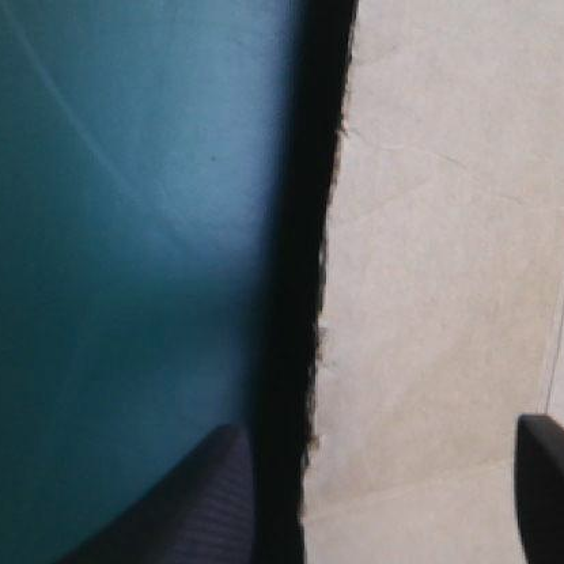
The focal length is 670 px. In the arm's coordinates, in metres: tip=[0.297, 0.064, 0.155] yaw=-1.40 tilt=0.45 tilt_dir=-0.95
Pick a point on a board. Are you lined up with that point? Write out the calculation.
Board: at (464, 272)
Where the gripper would land: (275, 365)
Offset right in the picture: about 0.060 m
Offset up in the picture: about 0.021 m
Picture right, in the arm's axes = (cos(yaw), sin(yaw)) = (cos(-1.40), sin(-1.40)) = (0.170, -0.985)
Picture up, in the arm's axes = (-sin(yaw), cos(yaw)) = (0.985, 0.170)
Move = offset right * picture right + offset up * picture up = 0.060 * (0.170, -0.985) + 0.021 * (0.985, 0.170) = (0.031, -0.056) m
Target = tip + move = (0.297, 0.064) + (0.031, -0.056) = (0.328, 0.008) m
Distance to move = sqrt(0.031^2 + (-0.056)^2) = 0.064 m
Lined up (within 0.02 m)? 0.064 >= 0.02, so no
